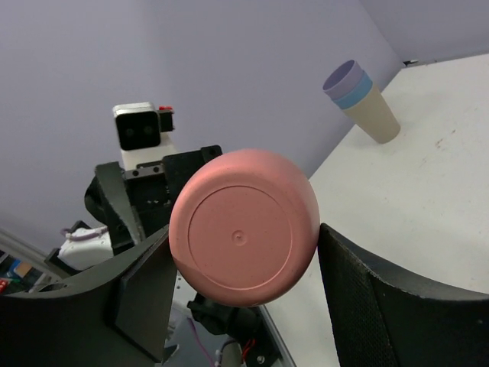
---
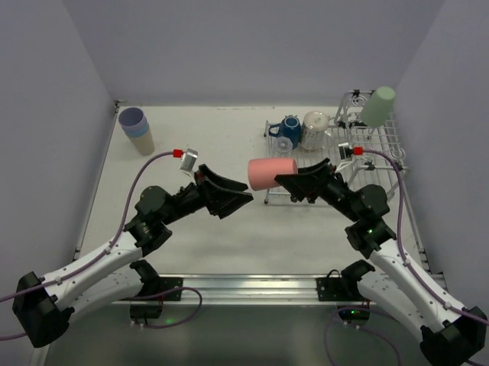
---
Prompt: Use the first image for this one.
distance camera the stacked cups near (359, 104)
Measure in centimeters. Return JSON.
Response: {"value_cm": 61}

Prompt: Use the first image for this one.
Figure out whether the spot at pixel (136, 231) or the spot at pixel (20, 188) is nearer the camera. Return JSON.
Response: {"value": "spot at pixel (136, 231)"}

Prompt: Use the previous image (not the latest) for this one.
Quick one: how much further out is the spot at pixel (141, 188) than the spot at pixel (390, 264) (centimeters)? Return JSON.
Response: {"value_cm": 20}

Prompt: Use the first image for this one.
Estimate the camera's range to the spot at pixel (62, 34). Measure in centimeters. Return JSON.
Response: {"value_cm": 64}

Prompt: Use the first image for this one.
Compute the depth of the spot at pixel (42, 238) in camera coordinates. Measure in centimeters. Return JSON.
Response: {"value_cm": 72}

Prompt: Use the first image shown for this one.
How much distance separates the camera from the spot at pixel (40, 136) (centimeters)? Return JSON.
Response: {"value_cm": 67}

